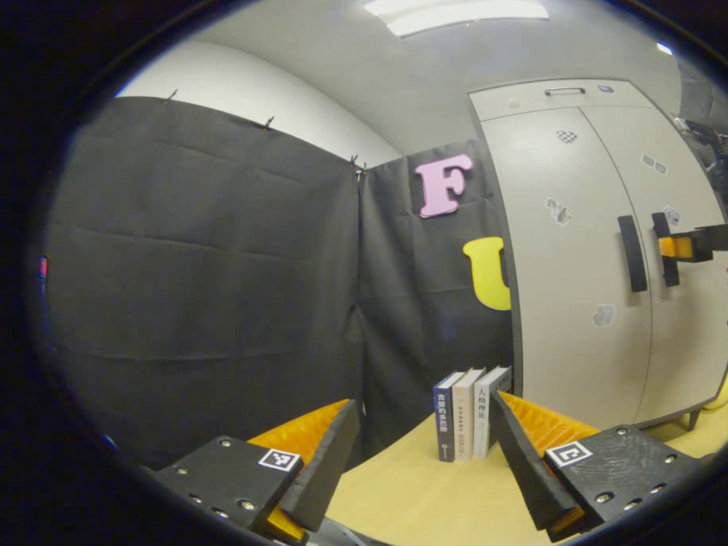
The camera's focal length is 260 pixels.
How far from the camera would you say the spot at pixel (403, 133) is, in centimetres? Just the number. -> 249.4
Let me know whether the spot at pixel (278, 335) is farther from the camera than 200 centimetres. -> no
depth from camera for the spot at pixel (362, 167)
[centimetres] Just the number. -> 143.3
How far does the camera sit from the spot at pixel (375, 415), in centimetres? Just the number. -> 112.7
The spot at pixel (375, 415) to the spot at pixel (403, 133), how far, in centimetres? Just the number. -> 299.4
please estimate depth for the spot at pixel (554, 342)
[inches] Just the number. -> 14.0
